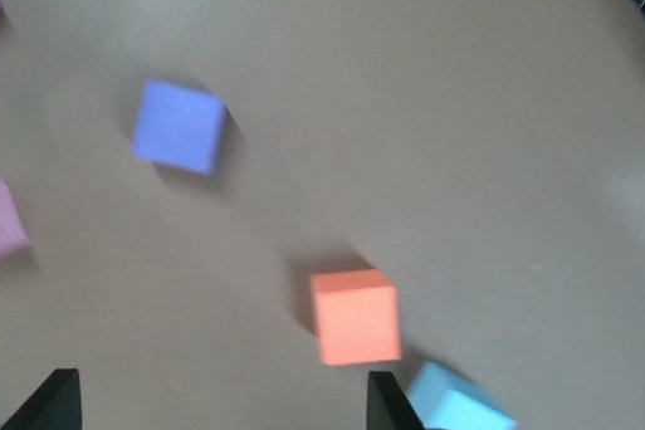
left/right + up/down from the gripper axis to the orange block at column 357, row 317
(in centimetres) Aligning the claw with the orange block at column 357, row 317 in gripper coordinates takes 9.4 centimetres right and 4.2 centimetres down.
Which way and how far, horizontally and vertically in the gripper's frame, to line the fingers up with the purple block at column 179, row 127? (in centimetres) The sideways and vertical offset from the gripper's axis to the purple block at column 179, row 127 is 4.9 centimetres left and 11.0 centimetres up.
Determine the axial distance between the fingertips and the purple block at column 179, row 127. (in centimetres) In the gripper's forward direction, the gap from the tips to the purple block at column 179, row 127 measures 22.7 centimetres.
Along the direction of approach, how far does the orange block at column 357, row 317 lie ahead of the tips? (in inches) Along where the gripper points, the separation between its tips and the orange block at column 357, row 317 is 9.0 inches.
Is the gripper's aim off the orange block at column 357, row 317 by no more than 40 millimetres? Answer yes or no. no
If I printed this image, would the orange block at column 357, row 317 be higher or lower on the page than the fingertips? In the image, the orange block at column 357, row 317 appears higher than the fingertips.
